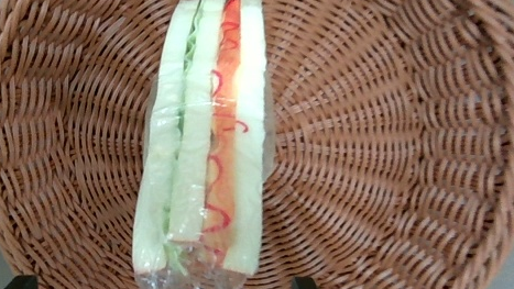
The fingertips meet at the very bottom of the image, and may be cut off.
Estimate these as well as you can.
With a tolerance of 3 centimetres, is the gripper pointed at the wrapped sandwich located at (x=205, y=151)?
no
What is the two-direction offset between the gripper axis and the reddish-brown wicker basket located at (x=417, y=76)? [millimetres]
You'd move 138 millimetres right and 78 millimetres up.
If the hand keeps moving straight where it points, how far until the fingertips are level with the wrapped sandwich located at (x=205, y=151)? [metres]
About 0.018 metres along the axis.
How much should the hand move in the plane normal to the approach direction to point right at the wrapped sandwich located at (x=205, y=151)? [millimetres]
Go 14 millimetres right and 48 millimetres up.
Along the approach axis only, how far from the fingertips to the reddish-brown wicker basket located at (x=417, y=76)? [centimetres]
9.5 centimetres.
